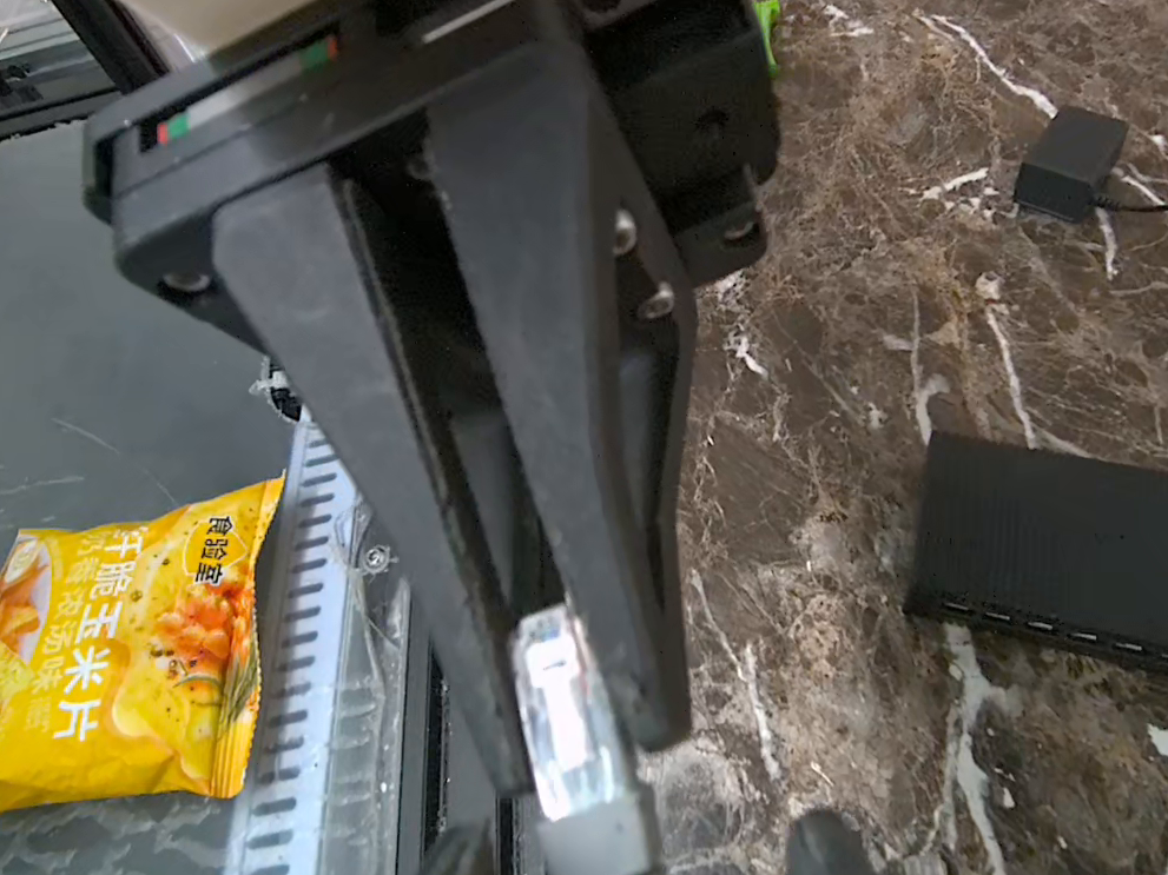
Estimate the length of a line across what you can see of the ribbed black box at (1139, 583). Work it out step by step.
True size ≈ 6.9 cm
Edges: (1126, 664), (1159, 471)
Apparent size = √((1159 - 1126)² + (664 - 471)²) = 196 px
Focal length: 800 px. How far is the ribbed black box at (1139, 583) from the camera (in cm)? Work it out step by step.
Distance from the camera = focal length · true size / apparent size = 800 · 6.9 / 196 = 28.2 cm
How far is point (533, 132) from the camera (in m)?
0.097
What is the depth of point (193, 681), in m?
0.318
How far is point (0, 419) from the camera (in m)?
0.458
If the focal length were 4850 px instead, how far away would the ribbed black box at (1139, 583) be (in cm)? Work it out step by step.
Distance from the camera = focal length · true size / apparent size = 4850 · 6.9 / 196 = 170.7 cm
